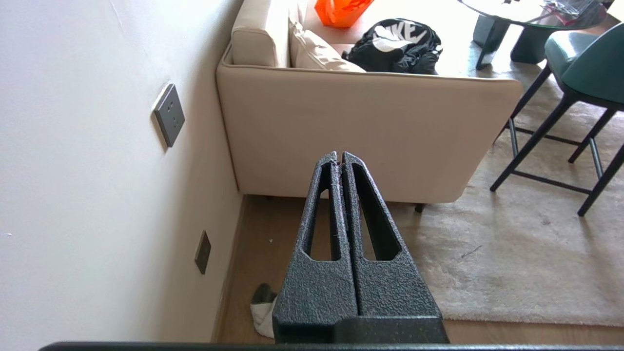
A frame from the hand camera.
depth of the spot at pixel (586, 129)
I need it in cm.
178 cm
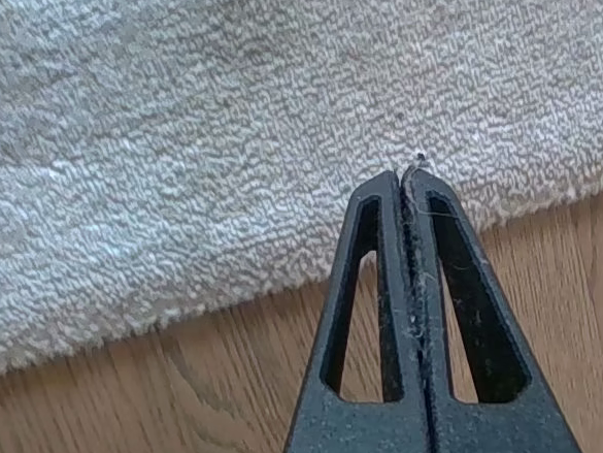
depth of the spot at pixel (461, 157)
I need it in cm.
37 cm
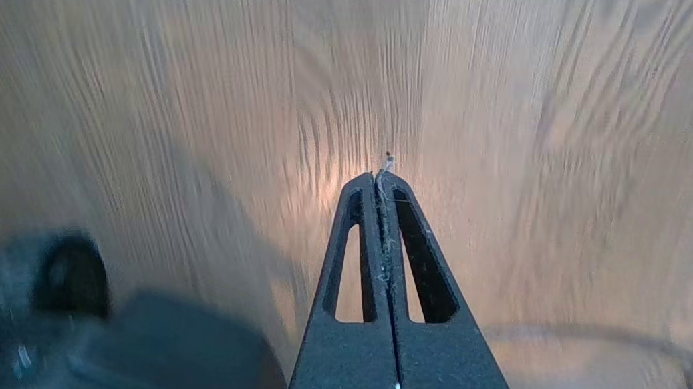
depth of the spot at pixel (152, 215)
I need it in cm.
50 cm
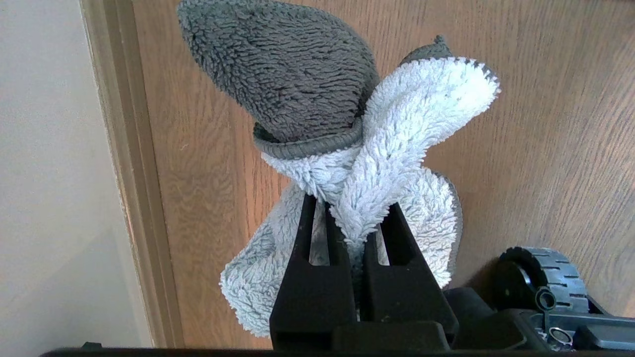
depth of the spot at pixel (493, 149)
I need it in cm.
47 cm
